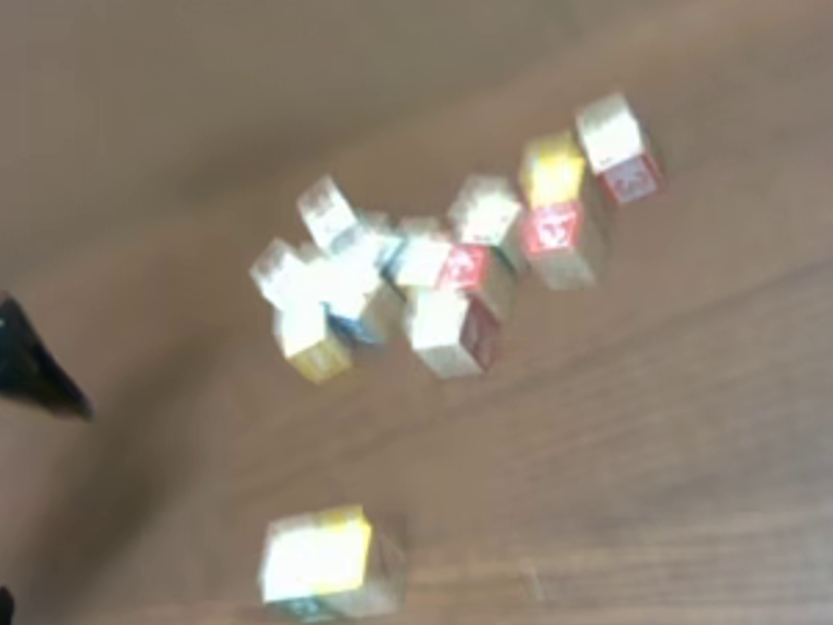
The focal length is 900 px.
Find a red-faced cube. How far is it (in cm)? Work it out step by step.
Position in the image: (565, 241)
Edge pixels: (564, 203), (564, 288)
Size in pixels = 288 − 203 = 85 px
Actual size ≈ 4.5 cm
Depth = focal length × actual size / size in pixels = 900 × 4.5 / 85 = 47.6 cm
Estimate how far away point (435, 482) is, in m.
0.44
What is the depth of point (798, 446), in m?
0.35
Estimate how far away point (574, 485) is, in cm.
39.9
